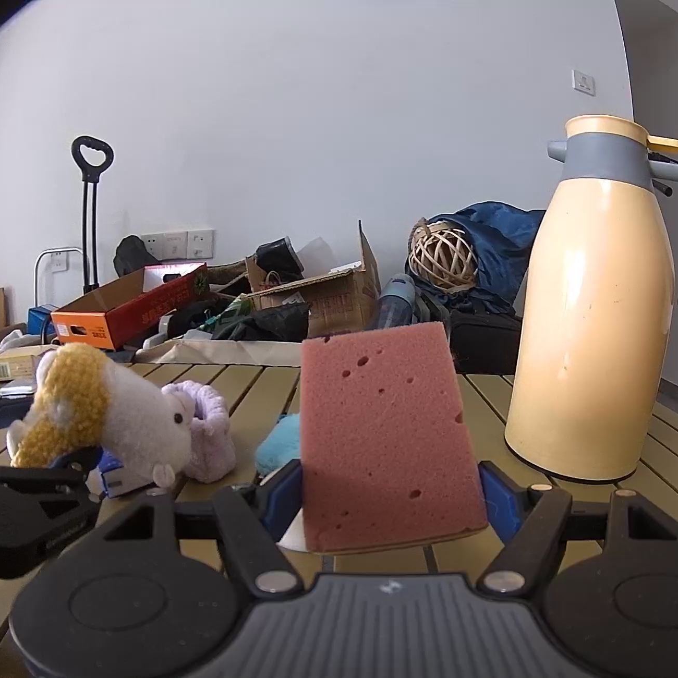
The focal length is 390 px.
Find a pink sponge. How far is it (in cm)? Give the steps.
Pixel: (386, 438)
Edges: (299, 451), (467, 428)
Span in the image = √((467 - 299)² + (451 - 428)²) = 170 px
Real span ≈ 6.3 cm
Depth = focal length × real span / span in the image = 390 × 6.3 / 170 = 14.5 cm
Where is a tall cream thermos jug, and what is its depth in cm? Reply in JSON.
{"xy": [595, 324], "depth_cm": 26.5}
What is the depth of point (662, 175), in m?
0.247
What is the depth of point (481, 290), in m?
0.939
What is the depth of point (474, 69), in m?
0.930
